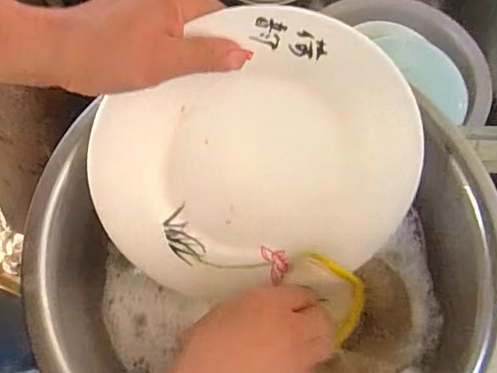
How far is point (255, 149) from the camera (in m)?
0.37
